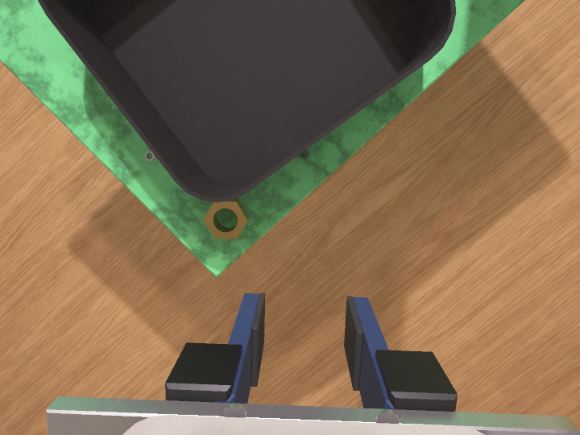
Q: Which has the lower depth value, pixel x=87, y=261 or pixel x=474, y=20? Reply in plain English.
A: Pixel x=474, y=20 is closest.
Q: Tell me the distance from the camera to the nut at x=221, y=229. (Unit: cm) Reply in plain English.
A: Somewhere near 45.1 centimetres.
Q: For this image, determine the depth of the bin at x=246, y=73. (Unit: cm) Reply in plain English.
A: Maybe 43.0 centimetres.
Q: From the camera, how far is pixel x=284, y=90, in cm? Reply in plain English.
A: 43.3 centimetres from the camera.
Q: Checking: how far is pixel x=501, y=200 from my camera right now, in cm? Reply in plain English.
A: It's 109.7 centimetres away.
Q: So which is further, pixel x=308, y=183 or pixel x=576, y=363? Reply in plain English.
A: That's pixel x=576, y=363.
Q: distance from camera to pixel x=180, y=150, in cm? Reply in plain English.
A: The depth is 42.4 centimetres.
